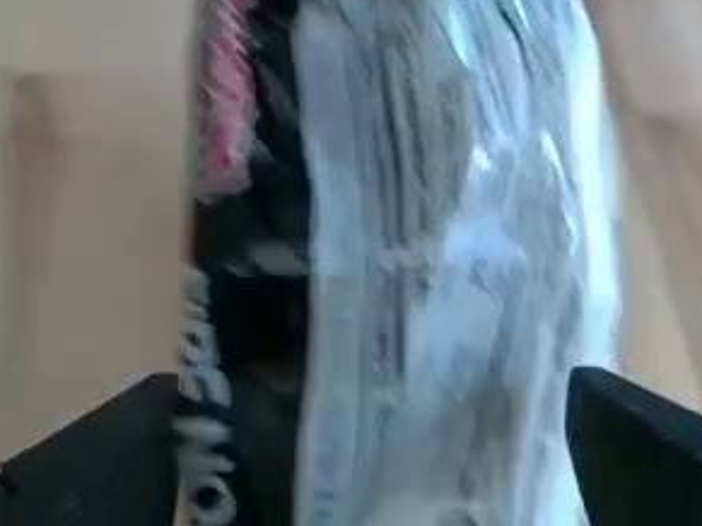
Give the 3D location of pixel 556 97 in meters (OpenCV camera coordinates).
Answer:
(0.031, -0.025, 0.120)

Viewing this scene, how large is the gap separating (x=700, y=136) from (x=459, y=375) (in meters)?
0.180

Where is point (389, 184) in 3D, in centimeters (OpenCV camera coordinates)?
(0.5, -1.1, 10.6)

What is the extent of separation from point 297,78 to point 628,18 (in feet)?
0.629

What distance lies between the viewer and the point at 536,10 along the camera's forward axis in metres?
0.122

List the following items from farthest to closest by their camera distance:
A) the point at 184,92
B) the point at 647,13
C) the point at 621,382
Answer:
the point at 647,13 > the point at 184,92 > the point at 621,382

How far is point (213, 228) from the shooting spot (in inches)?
4.21

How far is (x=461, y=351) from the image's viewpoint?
0.108 m

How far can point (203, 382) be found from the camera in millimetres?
102

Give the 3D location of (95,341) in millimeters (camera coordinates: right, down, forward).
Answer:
(-62, 19, 187)

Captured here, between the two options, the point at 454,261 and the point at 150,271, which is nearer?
the point at 454,261

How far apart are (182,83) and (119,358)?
0.081 metres

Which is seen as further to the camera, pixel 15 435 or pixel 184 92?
pixel 184 92

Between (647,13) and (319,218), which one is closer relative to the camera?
(319,218)

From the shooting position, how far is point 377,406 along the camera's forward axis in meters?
0.103

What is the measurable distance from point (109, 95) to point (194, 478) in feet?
0.463

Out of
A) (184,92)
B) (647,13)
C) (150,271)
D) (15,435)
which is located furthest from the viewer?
(647,13)

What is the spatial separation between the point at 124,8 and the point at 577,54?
0.147m

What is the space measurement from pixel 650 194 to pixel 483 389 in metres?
0.152

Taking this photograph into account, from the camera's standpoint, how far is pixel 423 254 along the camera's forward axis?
10.5 cm

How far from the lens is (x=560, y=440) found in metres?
0.115

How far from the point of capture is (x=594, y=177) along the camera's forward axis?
0.123 metres

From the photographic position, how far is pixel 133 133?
210 mm
